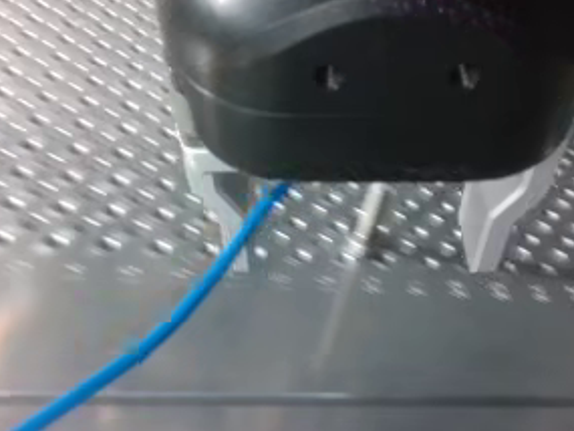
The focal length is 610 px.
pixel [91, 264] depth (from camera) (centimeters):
24
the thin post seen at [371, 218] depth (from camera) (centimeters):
26
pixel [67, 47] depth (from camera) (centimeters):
36
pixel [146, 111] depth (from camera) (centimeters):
32
